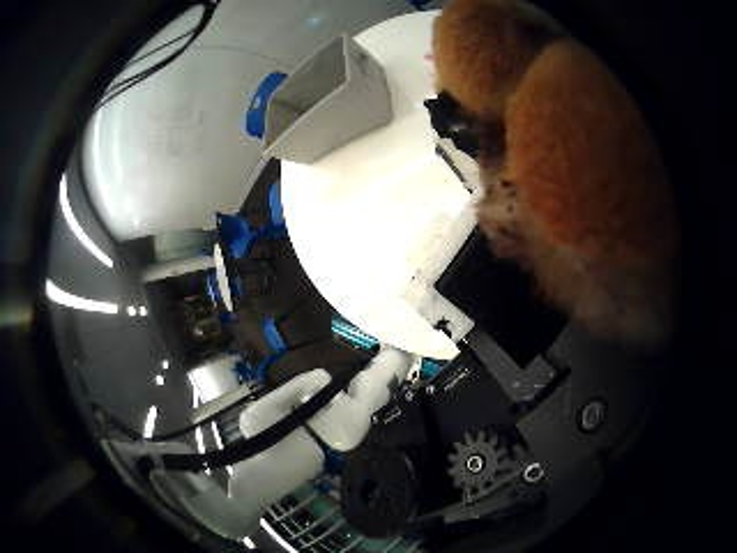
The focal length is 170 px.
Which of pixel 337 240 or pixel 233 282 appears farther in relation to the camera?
pixel 233 282

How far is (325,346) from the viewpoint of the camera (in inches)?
79.44

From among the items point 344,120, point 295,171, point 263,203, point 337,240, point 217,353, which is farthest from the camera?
point 217,353

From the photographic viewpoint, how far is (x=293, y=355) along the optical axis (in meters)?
2.613

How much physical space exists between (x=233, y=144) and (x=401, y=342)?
2754 mm

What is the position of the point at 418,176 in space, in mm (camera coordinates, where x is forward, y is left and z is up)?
(322, -107, 198)

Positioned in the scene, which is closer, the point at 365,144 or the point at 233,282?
the point at 365,144

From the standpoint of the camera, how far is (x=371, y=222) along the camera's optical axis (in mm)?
409

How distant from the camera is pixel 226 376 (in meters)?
4.138

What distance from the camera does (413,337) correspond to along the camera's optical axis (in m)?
0.396

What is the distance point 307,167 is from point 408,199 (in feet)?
1.282

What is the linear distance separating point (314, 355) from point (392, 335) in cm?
220.3

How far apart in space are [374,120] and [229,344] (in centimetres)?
789.5

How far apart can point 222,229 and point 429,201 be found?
2.035m

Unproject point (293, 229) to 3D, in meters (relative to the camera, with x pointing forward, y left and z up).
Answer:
(0.610, 0.272, 0.160)

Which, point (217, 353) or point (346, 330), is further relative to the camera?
point (217, 353)

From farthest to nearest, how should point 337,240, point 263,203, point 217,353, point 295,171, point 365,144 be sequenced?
point 217,353 → point 263,203 → point 295,171 → point 337,240 → point 365,144

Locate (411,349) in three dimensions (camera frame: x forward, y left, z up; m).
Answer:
(0.404, -0.112, -0.193)

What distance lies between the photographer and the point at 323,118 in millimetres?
283

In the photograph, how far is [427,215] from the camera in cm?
32.8

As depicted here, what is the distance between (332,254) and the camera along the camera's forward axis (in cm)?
50.9

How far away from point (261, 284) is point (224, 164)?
80.73 inches

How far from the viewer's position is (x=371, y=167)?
379 millimetres
